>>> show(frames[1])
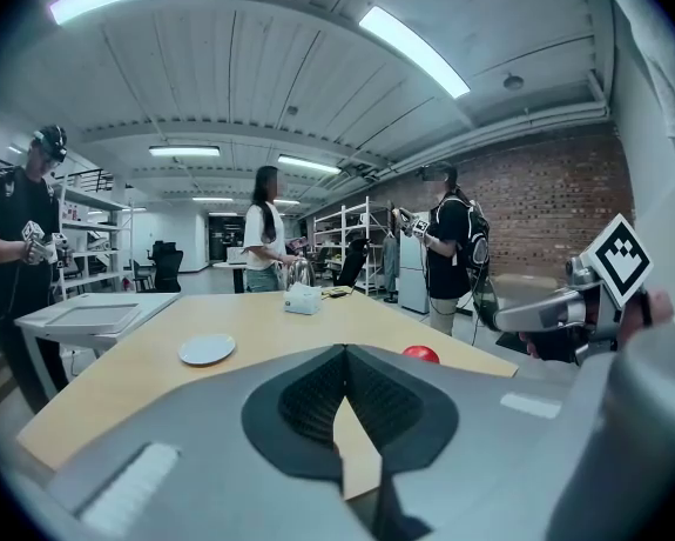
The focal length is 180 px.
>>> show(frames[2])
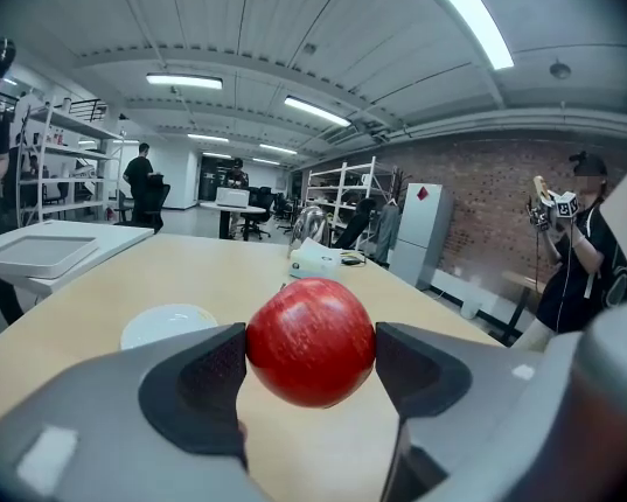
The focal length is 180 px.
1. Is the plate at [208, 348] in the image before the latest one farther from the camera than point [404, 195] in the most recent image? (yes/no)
No.
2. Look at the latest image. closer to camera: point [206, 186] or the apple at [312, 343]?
The apple at [312, 343].
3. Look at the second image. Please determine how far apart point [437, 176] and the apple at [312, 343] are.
~10.9 ft.
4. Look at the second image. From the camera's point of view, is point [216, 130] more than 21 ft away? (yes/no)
No.
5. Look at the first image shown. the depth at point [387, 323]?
~2.0 ft.
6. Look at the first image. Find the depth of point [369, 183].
~12.9 ft.
